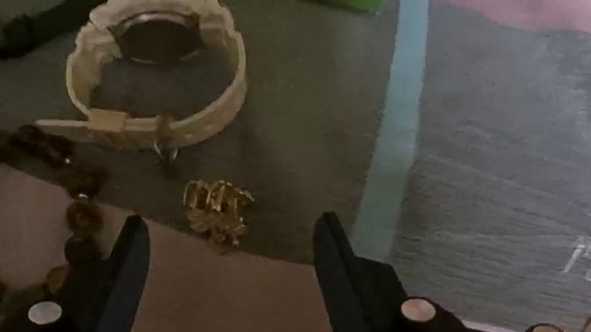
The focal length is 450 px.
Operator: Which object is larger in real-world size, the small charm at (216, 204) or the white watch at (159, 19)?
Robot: white watch
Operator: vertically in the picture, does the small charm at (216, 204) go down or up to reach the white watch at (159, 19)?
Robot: up
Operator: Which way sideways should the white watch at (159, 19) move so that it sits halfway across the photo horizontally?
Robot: right
